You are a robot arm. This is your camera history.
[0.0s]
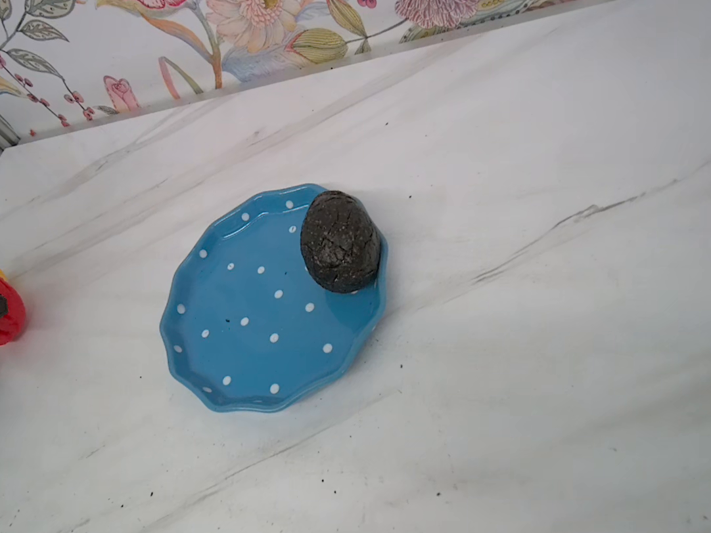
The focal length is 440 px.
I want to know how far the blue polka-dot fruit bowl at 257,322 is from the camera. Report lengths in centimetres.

About 35.9 centimetres.

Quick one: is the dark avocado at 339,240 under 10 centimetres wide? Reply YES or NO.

YES.

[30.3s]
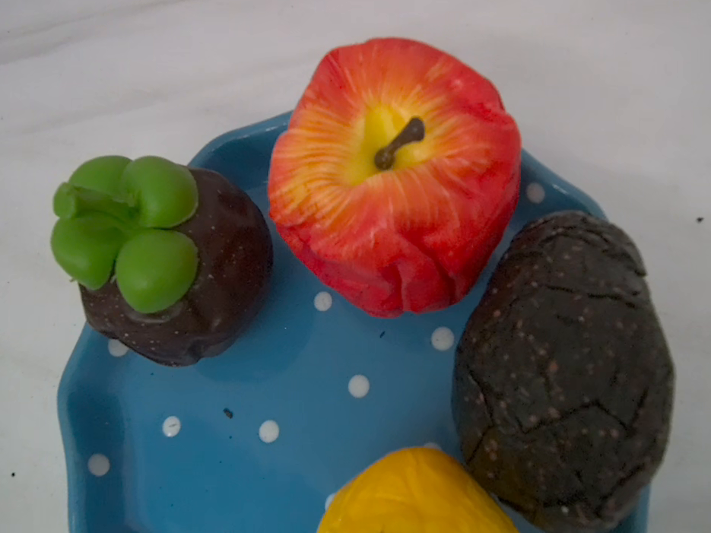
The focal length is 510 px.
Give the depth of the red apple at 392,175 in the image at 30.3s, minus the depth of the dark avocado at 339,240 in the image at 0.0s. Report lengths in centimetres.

-17.8 centimetres.

